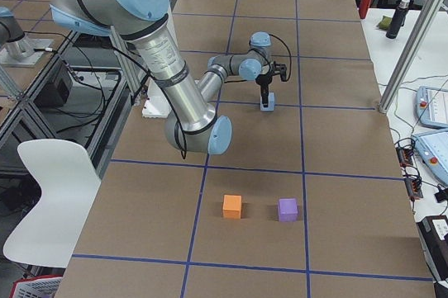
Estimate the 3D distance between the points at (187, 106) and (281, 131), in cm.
63.1
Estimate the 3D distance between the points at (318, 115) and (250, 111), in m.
0.317
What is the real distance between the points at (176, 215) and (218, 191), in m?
0.182
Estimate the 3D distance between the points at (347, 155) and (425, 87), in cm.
76.7
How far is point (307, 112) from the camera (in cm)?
143.9
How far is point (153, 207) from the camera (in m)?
1.143
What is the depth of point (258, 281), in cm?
98.4
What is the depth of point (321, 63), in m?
1.655
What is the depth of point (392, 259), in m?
1.027
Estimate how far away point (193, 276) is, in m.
0.997
